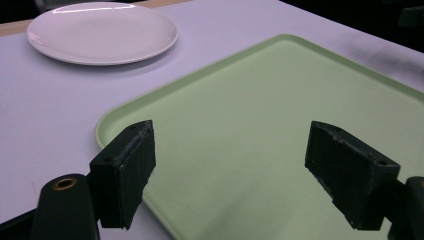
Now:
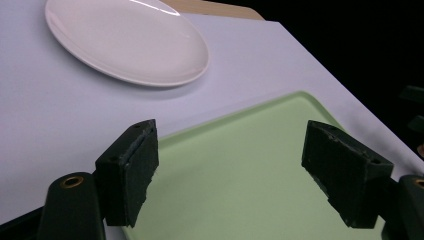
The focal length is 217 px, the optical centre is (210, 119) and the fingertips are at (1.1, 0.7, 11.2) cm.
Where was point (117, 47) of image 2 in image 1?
[93, 45]
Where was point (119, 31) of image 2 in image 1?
[92, 34]
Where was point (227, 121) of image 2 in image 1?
[207, 73]
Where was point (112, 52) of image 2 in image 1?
[90, 50]
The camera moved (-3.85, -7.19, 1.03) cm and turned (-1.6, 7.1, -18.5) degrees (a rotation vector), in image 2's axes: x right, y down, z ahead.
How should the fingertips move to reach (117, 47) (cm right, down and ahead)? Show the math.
In image 1: (93, 45)
Lens distortion: small
Without the rotation = (93, 45) rotated by (1.6, -7.1, 18.5) degrees = (89, -8)
Shift in y = -8 - 47 = -55 px
Pixels from centre = -8 - 119 = -127 px
Depth = (focal length * move down - pixels from centre * move ahead) / shift = (217 * (-7.19) - (-127) * 1.03) / (-55) = (-1560.23 - (-130.81)) / (-55) = -1429.42 / (-55) = 26.0 cm
Right of the camera: about -11.3 cm
Down from the camera: about -8.7 cm
From the fingertips = (right, down, depth) - fingertips = (-11.3, -8.7, 26.0) - (1.1, 0.7, 11.2) = (-12.4, -9.4, 14.8) cm
Would the fingertips close on that exact spot? no
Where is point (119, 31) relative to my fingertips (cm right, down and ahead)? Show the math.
In image 1: (92, 34)
Lens distortion: small
Without the rotation = (92, 34) rotated by (1.6, -7.1, 18.5) degrees = (91, -20)
Shift in y = -20 - 31 = -51 px
Pixels from centre = -20 - 119 = -139 px
Depth = (focal length * move down - pixels from centre * move ahead) / shift = (217 * (-7.19) - (-139) * 1.03) / (-51) = (-1560.23 - (-143.17)) / (-51) = -1417.06 / (-51) = 27.8 cm
Right of the camera: about -11.8 cm
Down from the camera: about -11.4 cm
From the fingertips = (right, down, depth) - fingertips = (-11.8, -11.4, 27.8) - (1.1, 0.7, 11.2) = (-12.9, -12.1, 16.6) cm
Would the fingertips close on that exact spot? no
